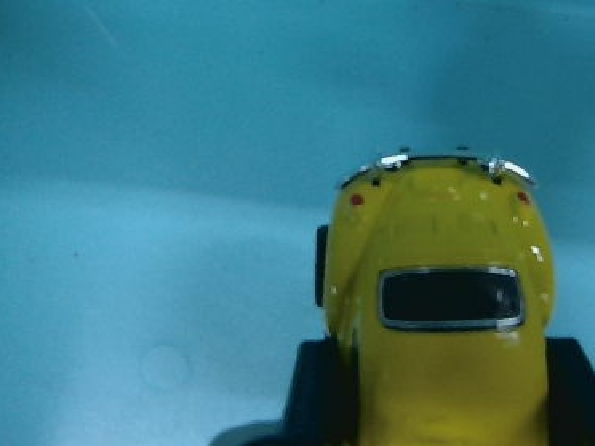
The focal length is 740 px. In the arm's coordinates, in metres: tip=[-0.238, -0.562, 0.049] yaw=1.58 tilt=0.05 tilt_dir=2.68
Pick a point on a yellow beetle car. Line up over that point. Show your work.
Yellow beetle car: pixel (443, 323)
Going straight down, the gripper lands at: (437, 382)
Offset right in the picture ≈ 0.000 m
Offset up in the picture ≈ 0.021 m
Picture right, in the arm's axes = (cos(yaw), sin(yaw)) = (cos(1.58), sin(1.58)) = (-0.009, 1.000)
Picture up, in the arm's axes = (-sin(yaw), cos(yaw)) = (-1.000, -0.009)
Move = offset right × picture right + offset up × picture up = 0.000 × (-0.009, 1.000) + 0.021 × (-1.000, -0.009) = (-0.021, 0.000) m
Goal = tip + move = (-0.238, -0.562) + (-0.021, 0.000) = (-0.259, -0.562) m
Distance to move = √((-0.021)² + 0.000²) = 0.021 m
Lined up before moving (within 0.02 m)? 0.021 ≥ 0.02, so no
